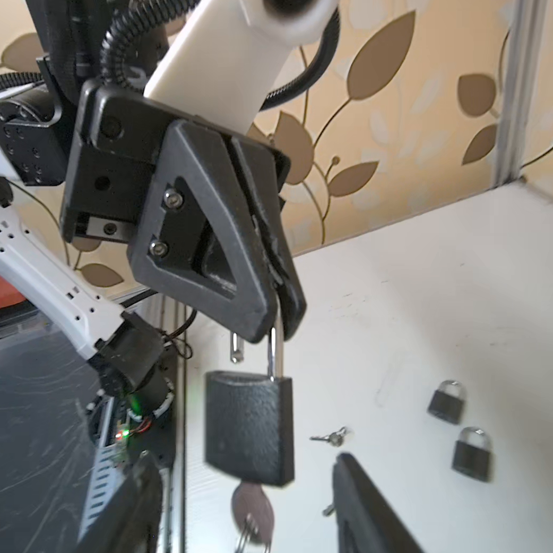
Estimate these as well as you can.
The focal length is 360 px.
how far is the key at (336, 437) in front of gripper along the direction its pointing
23.9 cm.

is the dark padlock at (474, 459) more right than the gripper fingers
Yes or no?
Yes.

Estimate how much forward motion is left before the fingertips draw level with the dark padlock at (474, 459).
18.3 cm.

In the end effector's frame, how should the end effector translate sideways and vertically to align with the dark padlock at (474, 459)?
Right by 23.6 cm, then down by 24.1 cm.

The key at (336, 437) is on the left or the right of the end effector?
Right.

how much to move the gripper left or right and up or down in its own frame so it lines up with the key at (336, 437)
Right by 11.1 cm, then down by 27.6 cm.

